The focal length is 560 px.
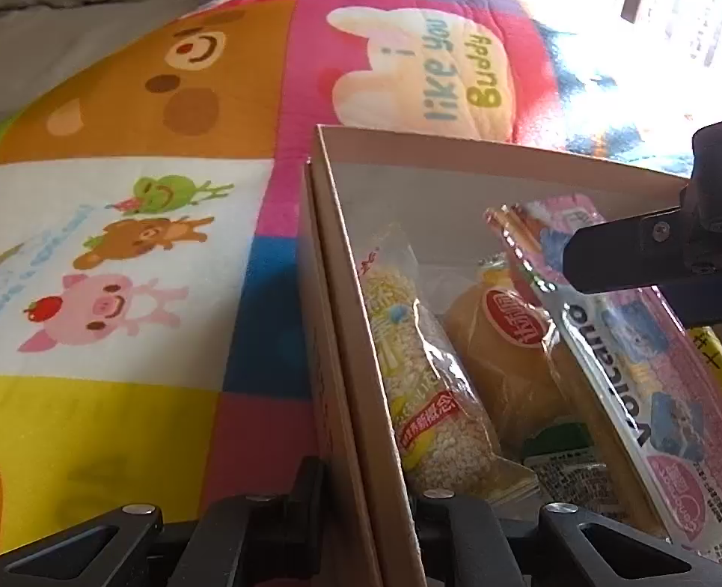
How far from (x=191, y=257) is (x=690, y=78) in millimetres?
488

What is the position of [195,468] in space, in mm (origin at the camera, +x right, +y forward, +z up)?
(-51, 161, -53)

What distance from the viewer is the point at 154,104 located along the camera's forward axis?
1.098ft

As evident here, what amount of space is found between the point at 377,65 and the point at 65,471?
318mm

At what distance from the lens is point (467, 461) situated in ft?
0.468

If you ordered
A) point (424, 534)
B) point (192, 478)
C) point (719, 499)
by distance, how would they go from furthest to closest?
point (192, 478) > point (719, 499) > point (424, 534)

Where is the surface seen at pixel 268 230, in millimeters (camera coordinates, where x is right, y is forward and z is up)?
(-44, 267, 31)

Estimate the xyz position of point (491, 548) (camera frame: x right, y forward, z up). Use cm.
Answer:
(2.0, 7.7, -3.8)

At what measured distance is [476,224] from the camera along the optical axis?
237 mm

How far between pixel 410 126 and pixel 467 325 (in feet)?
0.709

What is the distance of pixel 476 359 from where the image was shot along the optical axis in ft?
0.567

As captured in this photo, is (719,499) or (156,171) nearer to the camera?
(719,499)

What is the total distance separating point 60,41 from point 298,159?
69.4 cm

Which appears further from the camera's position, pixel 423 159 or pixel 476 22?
pixel 476 22

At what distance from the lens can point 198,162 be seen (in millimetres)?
330

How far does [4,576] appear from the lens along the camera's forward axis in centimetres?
6.0

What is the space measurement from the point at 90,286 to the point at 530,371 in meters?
0.185

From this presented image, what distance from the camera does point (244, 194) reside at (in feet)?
0.996

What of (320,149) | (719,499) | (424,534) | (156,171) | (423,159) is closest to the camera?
(424,534)

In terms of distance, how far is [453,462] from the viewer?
0.467 ft

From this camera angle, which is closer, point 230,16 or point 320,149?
point 320,149

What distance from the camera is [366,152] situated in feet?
0.695

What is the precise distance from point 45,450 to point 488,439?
138mm
